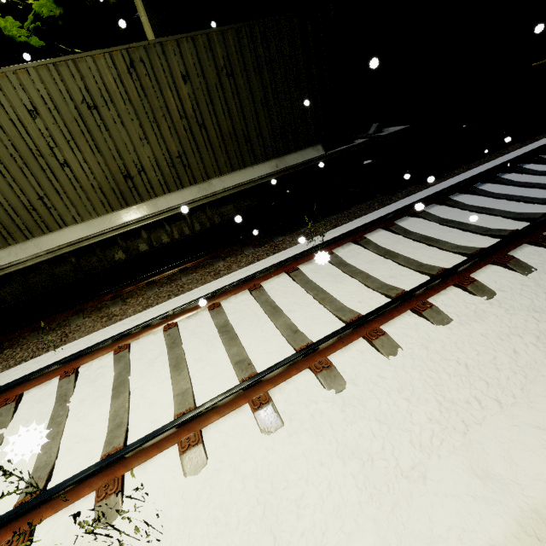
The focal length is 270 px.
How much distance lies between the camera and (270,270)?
492cm

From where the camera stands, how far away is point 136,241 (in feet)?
18.4

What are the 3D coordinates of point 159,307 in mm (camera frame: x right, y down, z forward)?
(-2265, 687, 5430)

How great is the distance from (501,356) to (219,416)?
116 inches

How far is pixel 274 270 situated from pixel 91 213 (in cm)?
363

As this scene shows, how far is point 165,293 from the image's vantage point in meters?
5.81

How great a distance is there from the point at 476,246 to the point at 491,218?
1.10 meters

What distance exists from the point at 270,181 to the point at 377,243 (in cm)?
278

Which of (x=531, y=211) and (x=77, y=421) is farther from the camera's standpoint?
(x=531, y=211)

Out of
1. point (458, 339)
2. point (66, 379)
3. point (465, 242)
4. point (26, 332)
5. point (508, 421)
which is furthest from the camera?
point (26, 332)

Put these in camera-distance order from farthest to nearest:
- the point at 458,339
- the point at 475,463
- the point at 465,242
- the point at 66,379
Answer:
the point at 465,242
the point at 66,379
the point at 458,339
the point at 475,463

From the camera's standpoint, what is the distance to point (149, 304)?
5590 mm

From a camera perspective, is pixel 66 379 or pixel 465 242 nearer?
pixel 66 379

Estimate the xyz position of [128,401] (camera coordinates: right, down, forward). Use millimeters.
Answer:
(-1788, 1587, 3375)

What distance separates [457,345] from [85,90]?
6.54 metres

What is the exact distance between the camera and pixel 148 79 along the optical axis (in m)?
4.79

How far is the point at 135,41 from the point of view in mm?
9484

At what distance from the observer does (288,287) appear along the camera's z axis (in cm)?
464

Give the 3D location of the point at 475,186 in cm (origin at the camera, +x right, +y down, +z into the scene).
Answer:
(476, -203, 641)

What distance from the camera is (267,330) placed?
3914 millimetres

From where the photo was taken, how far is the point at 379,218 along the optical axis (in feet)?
18.1

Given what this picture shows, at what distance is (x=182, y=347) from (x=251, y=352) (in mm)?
1113

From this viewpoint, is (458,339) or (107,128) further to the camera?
(107,128)
